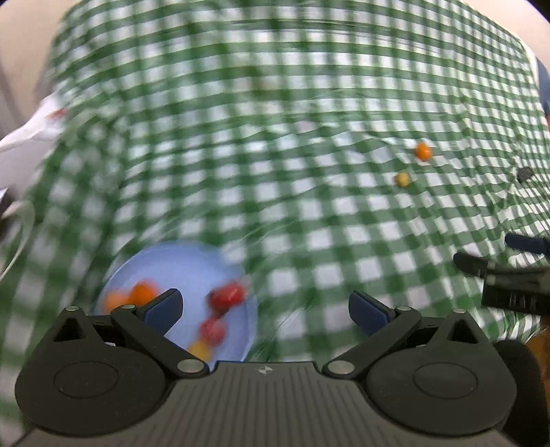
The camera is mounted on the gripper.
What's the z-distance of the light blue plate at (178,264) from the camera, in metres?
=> The estimated depth of the light blue plate at (178,264) from the camera is 0.322 metres.
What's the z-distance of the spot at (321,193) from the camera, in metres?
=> The distance between the lens and the spot at (321,193) is 0.414 metres.
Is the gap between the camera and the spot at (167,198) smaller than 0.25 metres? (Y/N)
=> N
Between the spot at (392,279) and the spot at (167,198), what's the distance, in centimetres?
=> A string stretched from the spot at (392,279) to the spot at (167,198) would measure 37.0 centimetres.
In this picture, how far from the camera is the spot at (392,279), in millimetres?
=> Along the camera's viewing axis, the spot at (392,279) is 322 millimetres out.
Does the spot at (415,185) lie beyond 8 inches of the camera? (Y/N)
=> Y
